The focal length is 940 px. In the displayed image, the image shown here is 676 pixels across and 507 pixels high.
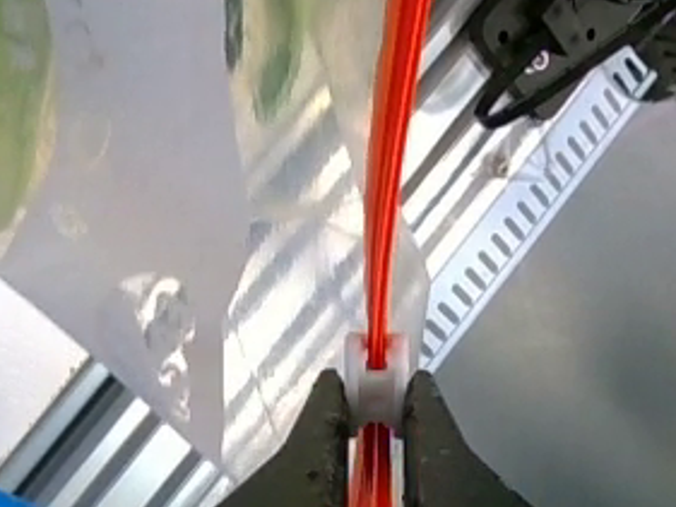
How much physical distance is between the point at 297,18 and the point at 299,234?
3.74 inches

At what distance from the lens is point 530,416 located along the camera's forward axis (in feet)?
1.756

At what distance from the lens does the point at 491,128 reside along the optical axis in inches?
18.10

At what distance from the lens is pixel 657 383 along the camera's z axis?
588 millimetres

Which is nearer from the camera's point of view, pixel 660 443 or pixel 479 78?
pixel 479 78

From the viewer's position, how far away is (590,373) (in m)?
0.552

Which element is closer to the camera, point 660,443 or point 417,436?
point 417,436

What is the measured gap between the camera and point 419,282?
465 mm

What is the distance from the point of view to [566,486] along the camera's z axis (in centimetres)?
57.0

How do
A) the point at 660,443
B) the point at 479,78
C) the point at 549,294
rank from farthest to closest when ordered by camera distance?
the point at 660,443 → the point at 549,294 → the point at 479,78

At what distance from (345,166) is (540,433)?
21.8cm

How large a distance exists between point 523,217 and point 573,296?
6.7 centimetres

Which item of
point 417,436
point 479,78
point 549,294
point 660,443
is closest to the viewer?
point 417,436

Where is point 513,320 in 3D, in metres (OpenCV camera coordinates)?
(0.096, 0.037, 0.507)

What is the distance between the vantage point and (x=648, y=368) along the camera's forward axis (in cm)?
57.8

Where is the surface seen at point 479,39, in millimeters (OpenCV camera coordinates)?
(67, -100, 439)

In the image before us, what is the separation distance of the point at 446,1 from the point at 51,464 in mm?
267

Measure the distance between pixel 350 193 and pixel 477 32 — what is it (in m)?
0.096

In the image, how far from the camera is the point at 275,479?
0.100 meters

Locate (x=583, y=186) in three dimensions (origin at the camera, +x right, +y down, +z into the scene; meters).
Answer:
(0.133, -0.036, 0.505)

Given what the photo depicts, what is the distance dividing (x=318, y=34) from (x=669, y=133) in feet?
0.770

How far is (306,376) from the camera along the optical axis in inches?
17.62
